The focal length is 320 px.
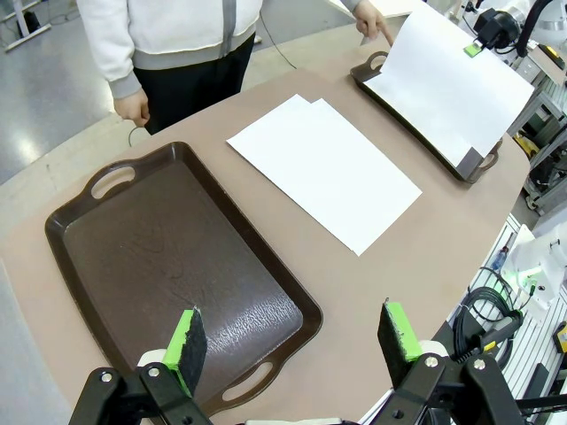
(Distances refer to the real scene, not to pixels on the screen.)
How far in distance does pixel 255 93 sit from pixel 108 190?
14.11 inches

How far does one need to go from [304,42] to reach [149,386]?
251.0 cm

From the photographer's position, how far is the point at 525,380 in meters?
0.601

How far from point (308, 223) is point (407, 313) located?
0.226 metres

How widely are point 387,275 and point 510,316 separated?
1.433ft

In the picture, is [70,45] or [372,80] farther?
[70,45]

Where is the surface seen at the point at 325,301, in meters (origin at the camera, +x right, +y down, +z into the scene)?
(0.065, 0.130, 0.478)

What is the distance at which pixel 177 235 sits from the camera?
0.475 meters

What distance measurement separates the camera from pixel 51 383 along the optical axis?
954mm

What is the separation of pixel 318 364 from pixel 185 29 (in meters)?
0.663

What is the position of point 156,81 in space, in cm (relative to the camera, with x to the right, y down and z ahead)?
(-29.9, -31.9, 66.9)

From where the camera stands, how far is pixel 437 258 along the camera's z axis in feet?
1.800

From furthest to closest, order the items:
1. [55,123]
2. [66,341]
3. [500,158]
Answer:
[55,123]
[500,158]
[66,341]

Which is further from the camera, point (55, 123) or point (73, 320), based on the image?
point (55, 123)

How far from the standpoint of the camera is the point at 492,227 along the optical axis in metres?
0.609

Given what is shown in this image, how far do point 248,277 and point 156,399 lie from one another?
39.3cm

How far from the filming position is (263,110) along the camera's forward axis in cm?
62.5

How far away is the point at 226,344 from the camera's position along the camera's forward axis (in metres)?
0.419

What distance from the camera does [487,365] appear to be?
81 mm

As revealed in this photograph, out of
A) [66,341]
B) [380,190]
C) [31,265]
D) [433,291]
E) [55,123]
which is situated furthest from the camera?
[55,123]

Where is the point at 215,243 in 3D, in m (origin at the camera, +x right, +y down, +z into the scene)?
(-0.103, 0.040, 0.482)

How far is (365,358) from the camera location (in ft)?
1.470

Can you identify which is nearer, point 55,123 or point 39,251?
point 39,251
